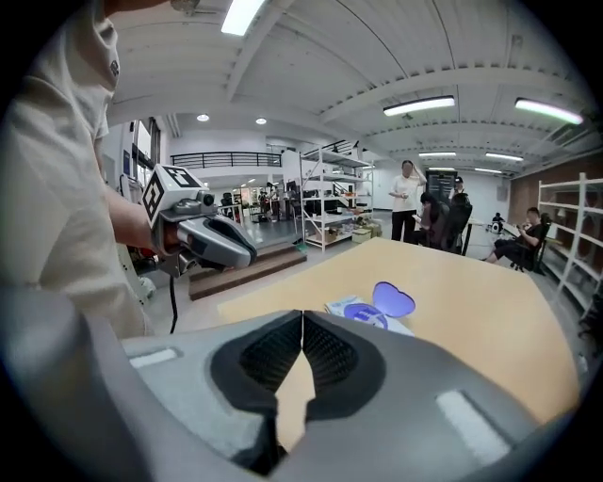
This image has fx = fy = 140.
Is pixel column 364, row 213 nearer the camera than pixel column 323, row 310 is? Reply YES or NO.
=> NO.
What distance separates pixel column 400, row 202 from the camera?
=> About 2.02 m from the camera.
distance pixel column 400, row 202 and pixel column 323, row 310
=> Roughly 2.41 m in a straight line.
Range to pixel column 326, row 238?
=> Close to 2.80 m.
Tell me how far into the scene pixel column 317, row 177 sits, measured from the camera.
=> That's 2.66 m.
